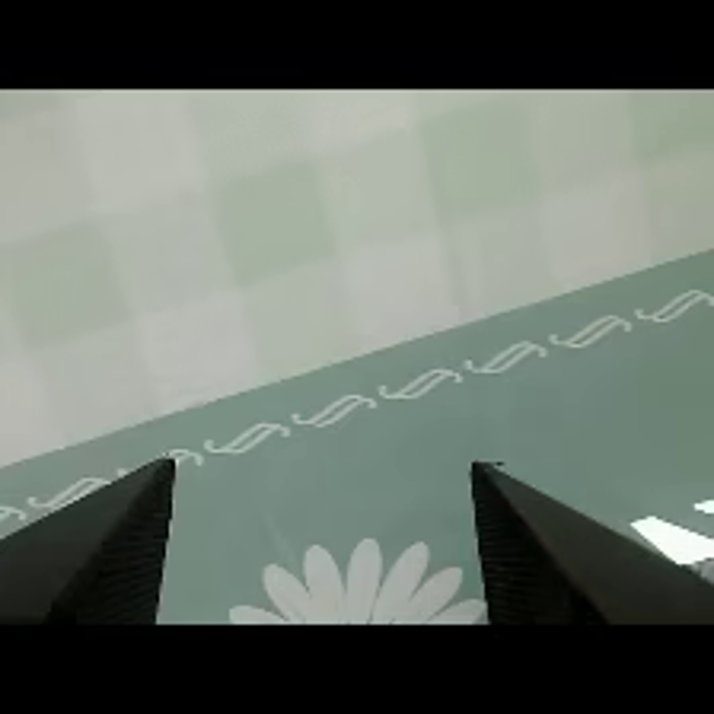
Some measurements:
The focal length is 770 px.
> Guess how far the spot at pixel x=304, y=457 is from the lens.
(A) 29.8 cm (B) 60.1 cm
A
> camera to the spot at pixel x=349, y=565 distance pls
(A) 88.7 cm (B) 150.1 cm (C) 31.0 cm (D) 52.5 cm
C
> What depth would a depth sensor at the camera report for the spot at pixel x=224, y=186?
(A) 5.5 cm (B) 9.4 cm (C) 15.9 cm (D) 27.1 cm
D
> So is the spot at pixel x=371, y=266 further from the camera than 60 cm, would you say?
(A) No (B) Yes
A
